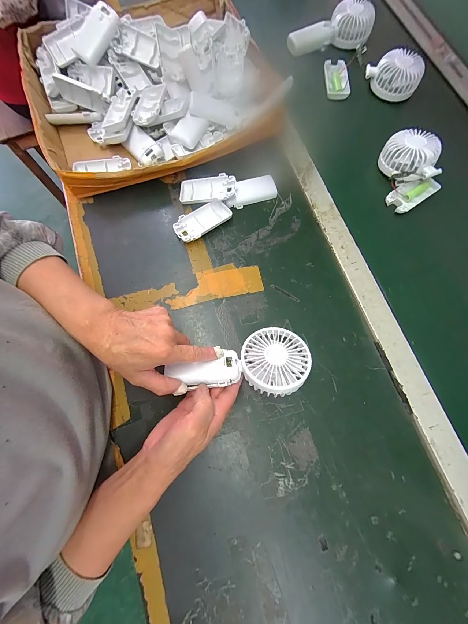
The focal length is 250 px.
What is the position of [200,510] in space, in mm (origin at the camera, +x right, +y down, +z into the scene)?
(-42, 250, 311)

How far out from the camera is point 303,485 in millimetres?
322

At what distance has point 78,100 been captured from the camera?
0.446 metres

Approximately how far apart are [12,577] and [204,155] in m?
0.531

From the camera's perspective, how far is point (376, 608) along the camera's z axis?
28.8cm

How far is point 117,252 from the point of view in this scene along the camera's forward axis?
15.81 inches

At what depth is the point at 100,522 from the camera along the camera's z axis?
25.1 centimetres

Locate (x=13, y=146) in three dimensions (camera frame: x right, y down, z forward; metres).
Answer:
(-0.651, -0.488, 0.730)

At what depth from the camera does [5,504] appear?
0.191m

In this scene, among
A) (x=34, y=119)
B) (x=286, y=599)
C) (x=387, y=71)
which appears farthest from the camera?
(x=387, y=71)

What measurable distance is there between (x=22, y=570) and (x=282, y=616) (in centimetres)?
28.2

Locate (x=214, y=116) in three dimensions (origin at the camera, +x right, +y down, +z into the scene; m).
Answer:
(-0.034, -0.338, 0.428)

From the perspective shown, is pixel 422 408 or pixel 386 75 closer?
pixel 422 408

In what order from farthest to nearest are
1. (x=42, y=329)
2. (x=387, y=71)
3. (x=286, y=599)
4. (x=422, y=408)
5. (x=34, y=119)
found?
1. (x=387, y=71)
2. (x=34, y=119)
3. (x=422, y=408)
4. (x=286, y=599)
5. (x=42, y=329)

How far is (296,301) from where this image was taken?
389 mm

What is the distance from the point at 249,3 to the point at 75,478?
1051mm

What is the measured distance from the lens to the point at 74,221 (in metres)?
0.411

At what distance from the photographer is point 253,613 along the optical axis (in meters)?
0.284

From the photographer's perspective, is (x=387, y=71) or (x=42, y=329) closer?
(x=42, y=329)

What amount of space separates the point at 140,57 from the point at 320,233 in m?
0.451

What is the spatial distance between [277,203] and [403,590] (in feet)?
1.820

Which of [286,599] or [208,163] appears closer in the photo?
[286,599]

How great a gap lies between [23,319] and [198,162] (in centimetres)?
35.7
